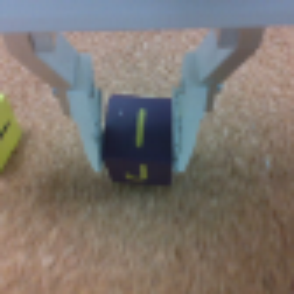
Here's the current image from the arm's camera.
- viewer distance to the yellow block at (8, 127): 22 cm
